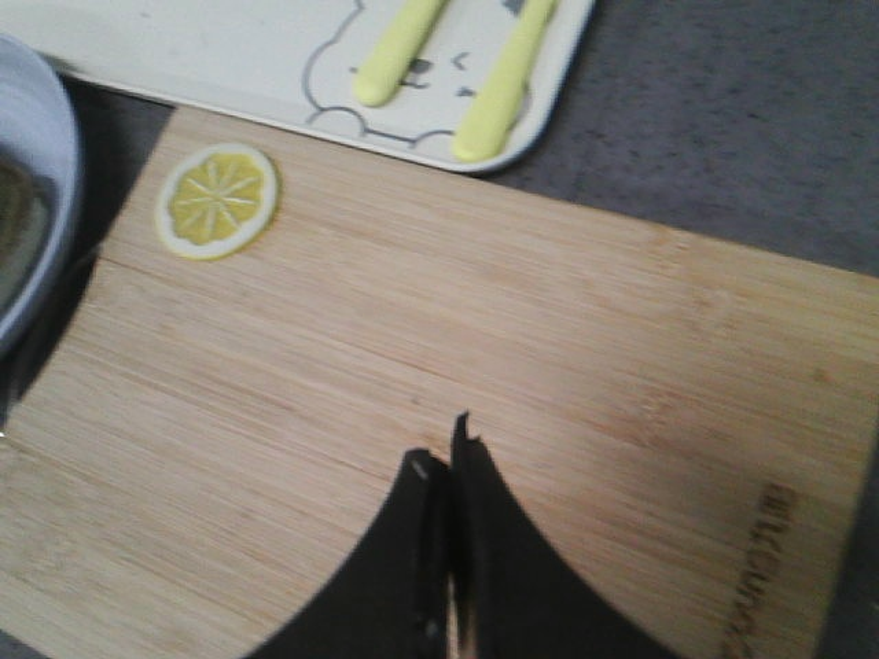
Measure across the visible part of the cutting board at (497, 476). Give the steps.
Real span ≈ 32.0 cm
Edge pixels: (50, 364), (838, 562)
Apparent span = √((838 - 50)² + (562 - 364)²) = 812 px
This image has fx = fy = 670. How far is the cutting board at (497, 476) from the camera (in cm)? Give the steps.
Distance = focal length × real span / apparent span = 670 × 32.0 / 812 = 26.4 cm
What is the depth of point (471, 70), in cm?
32.1
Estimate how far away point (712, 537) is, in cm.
23.4
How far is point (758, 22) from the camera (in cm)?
30.5
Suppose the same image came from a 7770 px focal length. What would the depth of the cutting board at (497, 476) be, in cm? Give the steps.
Distance = focal length × real span / apparent span = 7770 × 32.0 / 812 = 306.2 cm
